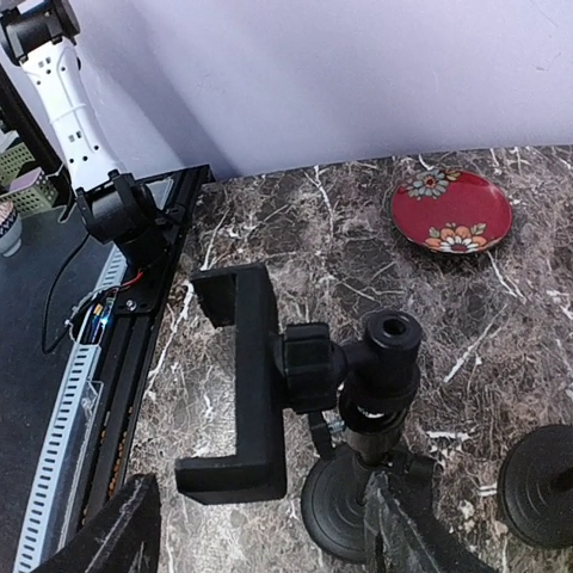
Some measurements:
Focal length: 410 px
The along-axis distance from the fingertips to the clamp stand located at (554, 482) works out to 9.7 cm.
To center on the clamp stand located at (554, 482), the arm must translate right.
